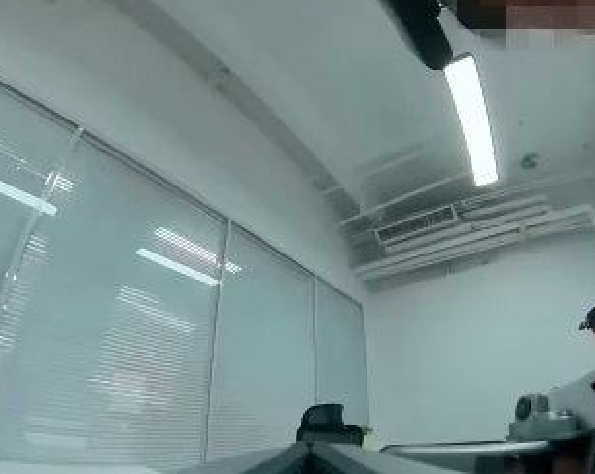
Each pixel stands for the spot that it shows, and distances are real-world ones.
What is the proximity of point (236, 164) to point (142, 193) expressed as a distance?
0.903m

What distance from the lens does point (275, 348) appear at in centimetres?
197.2

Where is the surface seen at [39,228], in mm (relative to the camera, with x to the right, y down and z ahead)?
(-1126, -88, 1074)

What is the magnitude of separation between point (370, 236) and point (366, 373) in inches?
66.05

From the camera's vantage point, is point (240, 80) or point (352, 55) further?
point (240, 80)

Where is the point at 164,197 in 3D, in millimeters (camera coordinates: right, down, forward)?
(-790, -256, 1700)

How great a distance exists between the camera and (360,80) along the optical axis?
225.5 centimetres

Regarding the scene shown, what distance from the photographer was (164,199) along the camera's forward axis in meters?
1.694

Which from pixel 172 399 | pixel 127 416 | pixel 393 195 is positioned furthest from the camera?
pixel 393 195

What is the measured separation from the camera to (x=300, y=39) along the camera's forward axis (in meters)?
2.027

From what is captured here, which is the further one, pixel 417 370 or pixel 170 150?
pixel 417 370

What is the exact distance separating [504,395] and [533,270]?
137.9 cm

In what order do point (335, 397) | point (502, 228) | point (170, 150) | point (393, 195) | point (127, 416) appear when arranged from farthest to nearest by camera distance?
point (393, 195) > point (502, 228) > point (335, 397) > point (170, 150) > point (127, 416)

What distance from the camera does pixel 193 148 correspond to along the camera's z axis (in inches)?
79.18

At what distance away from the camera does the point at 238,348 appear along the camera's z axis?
1.708 m

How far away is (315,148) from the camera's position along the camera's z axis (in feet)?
8.987

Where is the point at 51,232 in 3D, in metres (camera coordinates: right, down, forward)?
(-1.094, -0.068, 1.113)

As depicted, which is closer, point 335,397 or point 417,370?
point 335,397

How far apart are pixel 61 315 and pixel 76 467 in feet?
2.079

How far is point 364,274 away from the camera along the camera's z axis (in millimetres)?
3403

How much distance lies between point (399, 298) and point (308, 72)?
2.525m

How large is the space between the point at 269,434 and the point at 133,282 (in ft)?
4.145

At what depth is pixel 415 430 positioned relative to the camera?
2416mm
